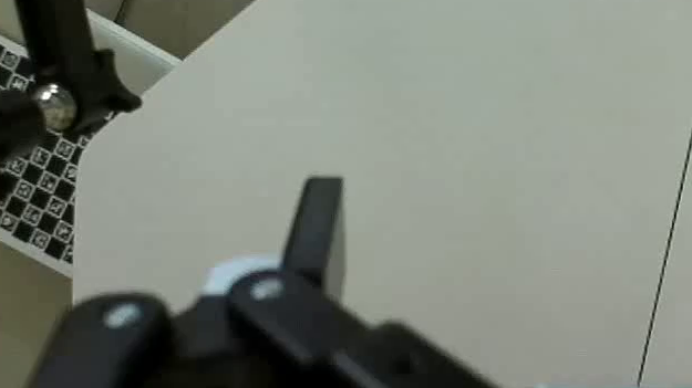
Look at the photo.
### What's the range from the camera to the point at x=332, y=56? Use centimeters. A rough figure will do.
57 centimetres, roughly.

### What's the range from the camera to the point at x=174, y=239? Use centimeters. A rough figure will do.
It's about 65 centimetres away.

### Estimate, in the real 3D scene, the distance from the point at x=575, y=261 to the point at x=174, y=239. Use centimeters. A rough figure will do.
I'd say 31 centimetres.

### How far back from the lens is the point at x=585, y=242? Use centimeters. A rough figure will do.
The depth is 56 centimetres.

### I'm trying to tell which is farther from the camera, the point at x=63, y=344 or the point at x=518, y=279.
I'd go with the point at x=518, y=279.

### What is the distance between the camera and the point at x=298, y=105? Use centimeters. A rough figure will do.
Depth: 59 centimetres.

### What's the depth to the point at x=575, y=261? Use centimeters. A rough figure will do.
Looks like 57 centimetres.

